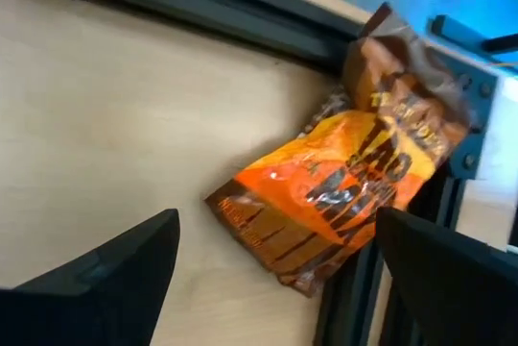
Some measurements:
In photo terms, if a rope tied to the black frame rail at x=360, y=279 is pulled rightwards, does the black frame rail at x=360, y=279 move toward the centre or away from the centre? away from the centre
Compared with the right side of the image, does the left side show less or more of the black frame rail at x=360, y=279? less
